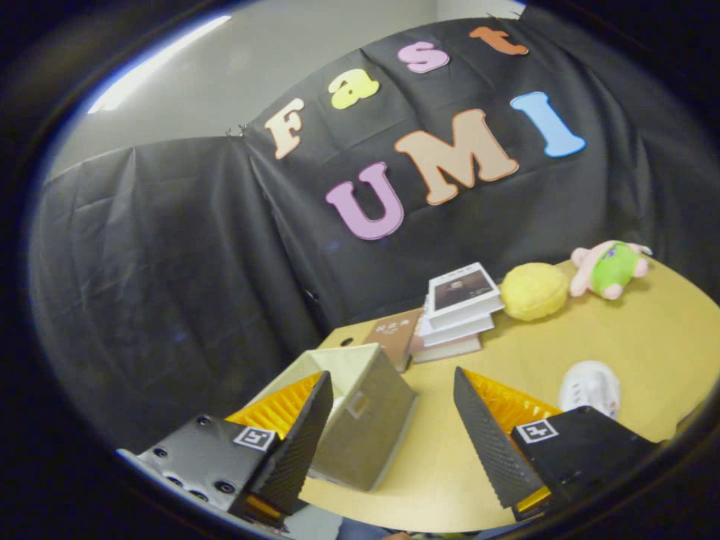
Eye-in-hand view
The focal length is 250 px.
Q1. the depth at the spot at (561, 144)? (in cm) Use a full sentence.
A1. The spot at (561, 144) sits 55.8 centimeters from the camera.

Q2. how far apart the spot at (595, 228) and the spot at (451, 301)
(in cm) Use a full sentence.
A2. Going straight from the spot at (595, 228) to the spot at (451, 301) covers 70.7 centimeters.

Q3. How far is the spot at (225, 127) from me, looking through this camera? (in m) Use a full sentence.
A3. Along the camera's viewing axis, the spot at (225, 127) is 1.201 meters out.

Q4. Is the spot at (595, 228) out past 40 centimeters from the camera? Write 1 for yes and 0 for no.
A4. 1

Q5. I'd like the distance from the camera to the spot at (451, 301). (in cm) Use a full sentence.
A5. Seen from the camera, the spot at (451, 301) lies at a depth of 54.5 centimeters.

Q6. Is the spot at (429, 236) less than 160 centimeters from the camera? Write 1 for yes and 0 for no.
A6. 1

